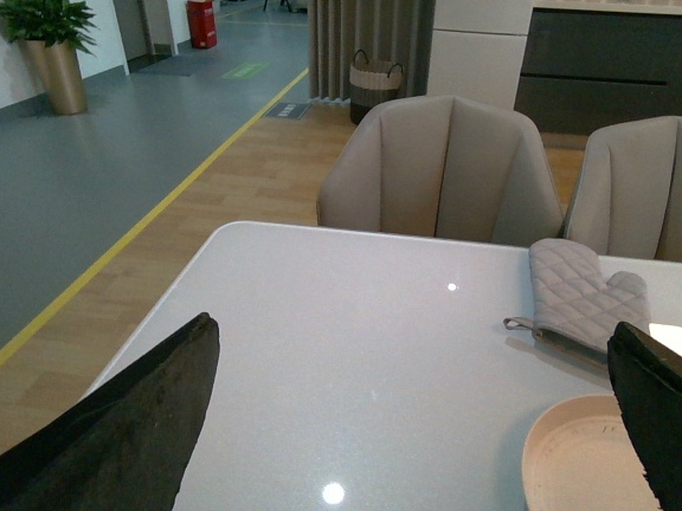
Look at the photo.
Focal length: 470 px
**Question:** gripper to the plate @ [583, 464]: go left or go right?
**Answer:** right

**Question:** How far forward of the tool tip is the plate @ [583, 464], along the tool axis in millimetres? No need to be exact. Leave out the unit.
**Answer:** 193

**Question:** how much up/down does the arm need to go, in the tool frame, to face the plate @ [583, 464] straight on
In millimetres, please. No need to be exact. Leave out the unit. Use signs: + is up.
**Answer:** -335

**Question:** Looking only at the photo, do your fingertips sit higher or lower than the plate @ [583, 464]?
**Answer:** higher

